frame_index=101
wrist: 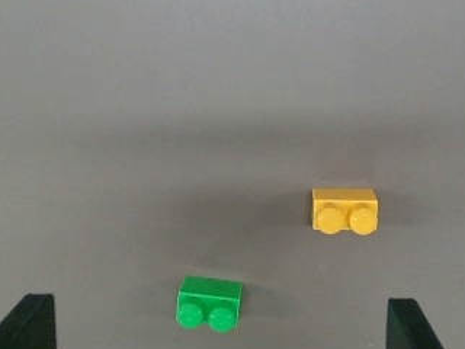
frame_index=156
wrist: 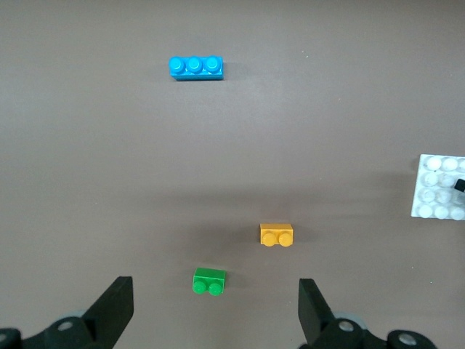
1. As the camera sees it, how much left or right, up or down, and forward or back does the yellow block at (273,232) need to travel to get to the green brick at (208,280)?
left by 12.7 centimetres, down by 9.9 centimetres and forward by 1.8 centimetres
